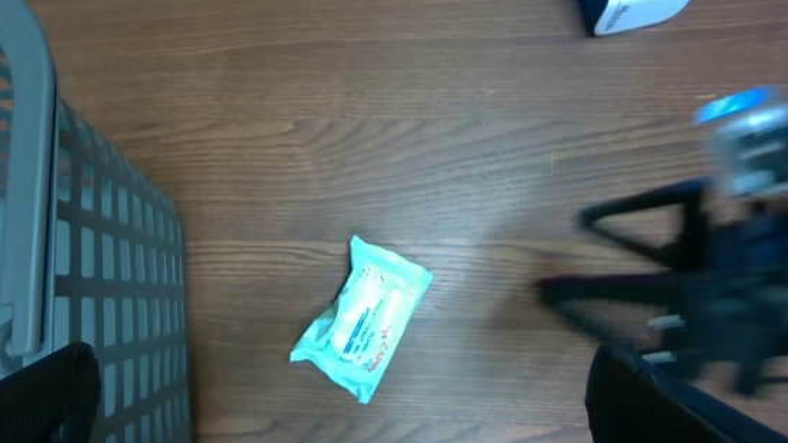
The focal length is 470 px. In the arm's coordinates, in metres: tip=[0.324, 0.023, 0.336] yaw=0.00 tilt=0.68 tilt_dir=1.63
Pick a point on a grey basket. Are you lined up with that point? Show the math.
Grey basket: pixel (30, 230)
Spot straight below the gripper: (350, 324)
Error right in the picture ≈ -0.116 m
Error up in the picture ≈ 0.039 m
Picture right, in the arm's axes = (cos(yaw), sin(yaw)) = (cos(0.00), sin(0.00)) = (1.000, 0.000)
Picture up, in the arm's axes = (-sin(yaw), cos(yaw)) = (0.000, 1.000)
Move = error right × picture right + error up × picture up = -0.116 × (1.000, 0.000) + 0.039 × (0.000, 1.000) = (-0.116, 0.039) m
New position = tip + move = (0.324, 0.023) + (-0.116, 0.039) = (0.208, 0.062) m
Distance to move = √((-0.116)² + 0.039²) = 0.122 m
Lined up (within 0.02 m)? 0.122 ≥ 0.02, so no
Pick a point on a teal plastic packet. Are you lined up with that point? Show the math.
Teal plastic packet: pixel (349, 342)
Spot straight below the gripper: (350, 324)
Error right in the picture ≈ -0.001 m
Error up in the picture ≈ -0.015 m
Picture right, in the arm's axes = (cos(yaw), sin(yaw)) = (cos(0.00), sin(0.00)) = (1.000, 0.000)
Picture up, in the arm's axes = (-sin(yaw), cos(yaw)) = (0.000, 1.000)
Move = error right × picture right + error up × picture up = -0.001 × (1.000, 0.000) + (-0.015) × (0.000, 1.000) = (-0.001, -0.015) m
New position = tip + move = (0.324, 0.023) + (-0.001, -0.015) = (0.323, 0.008) m
Distance to move = √((-0.001)² + (-0.015)²) = 0.015 m
Lined up (within 0.02 m)? 0.015 < 0.02, so yes
